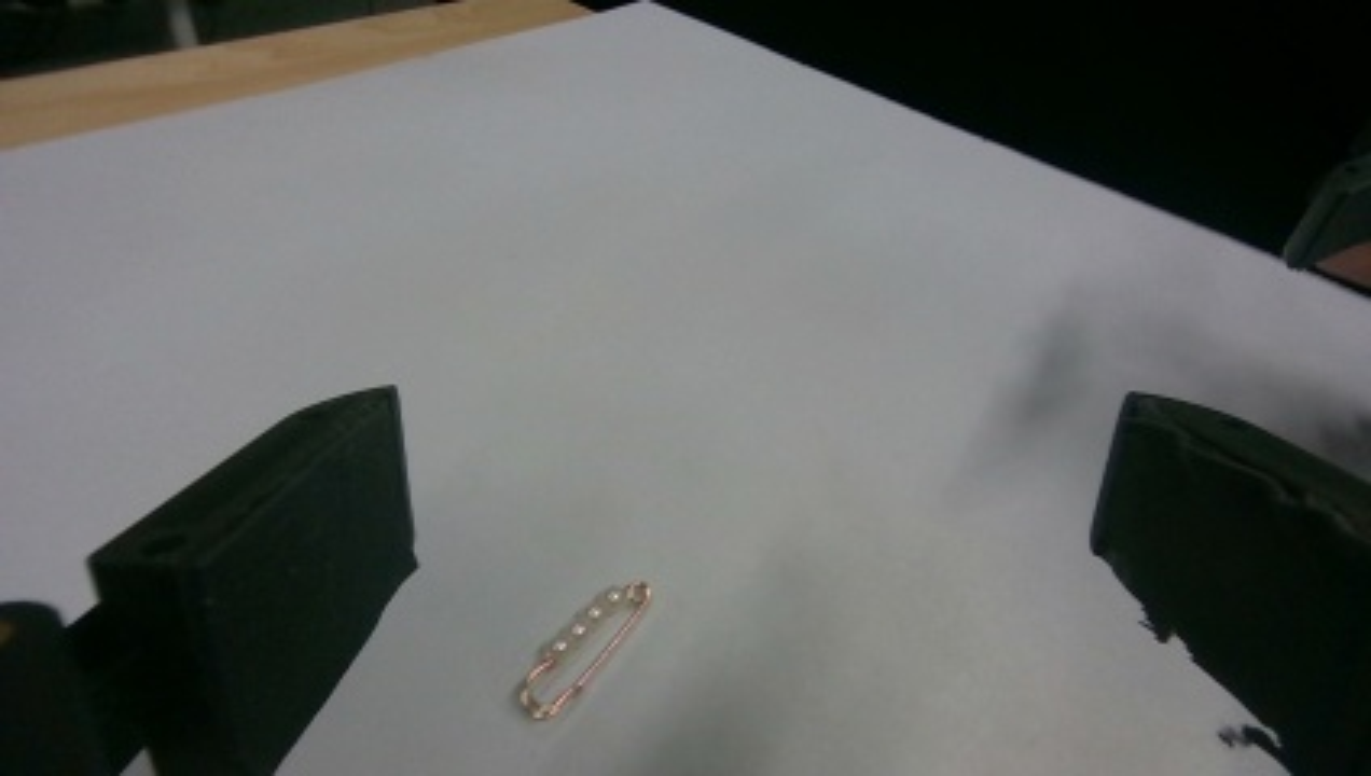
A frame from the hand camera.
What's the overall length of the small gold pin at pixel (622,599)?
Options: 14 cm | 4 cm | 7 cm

4 cm

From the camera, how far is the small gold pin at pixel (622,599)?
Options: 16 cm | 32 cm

16 cm

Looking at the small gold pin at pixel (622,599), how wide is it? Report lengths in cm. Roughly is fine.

1 cm

